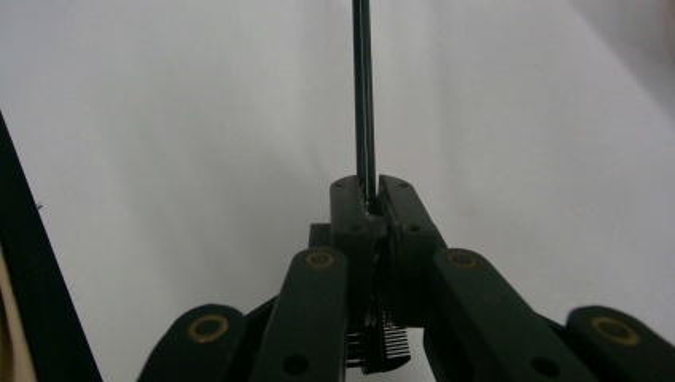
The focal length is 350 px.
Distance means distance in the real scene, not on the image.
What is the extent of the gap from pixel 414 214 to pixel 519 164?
0.095m

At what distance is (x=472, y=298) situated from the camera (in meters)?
0.061

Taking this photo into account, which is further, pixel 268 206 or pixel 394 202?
pixel 268 206

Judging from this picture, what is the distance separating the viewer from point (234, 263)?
0.166m

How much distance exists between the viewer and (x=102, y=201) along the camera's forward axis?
6.99 inches

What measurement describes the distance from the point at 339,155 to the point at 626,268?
13.2cm

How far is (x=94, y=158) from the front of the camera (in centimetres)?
18.1

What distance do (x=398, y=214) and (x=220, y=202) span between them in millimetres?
111

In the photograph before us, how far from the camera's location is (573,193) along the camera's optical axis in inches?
5.94

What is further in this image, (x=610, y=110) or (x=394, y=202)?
(x=610, y=110)

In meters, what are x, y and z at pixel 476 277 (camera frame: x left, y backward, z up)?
(-0.027, -0.066, -0.017)

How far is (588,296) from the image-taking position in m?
0.145

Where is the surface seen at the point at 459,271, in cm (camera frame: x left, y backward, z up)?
(-2.4, -6.9, -1.6)

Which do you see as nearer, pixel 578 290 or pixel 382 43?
pixel 578 290

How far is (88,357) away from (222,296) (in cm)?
7.9

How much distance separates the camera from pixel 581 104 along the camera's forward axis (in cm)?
15.5

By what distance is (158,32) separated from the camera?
0.186 m
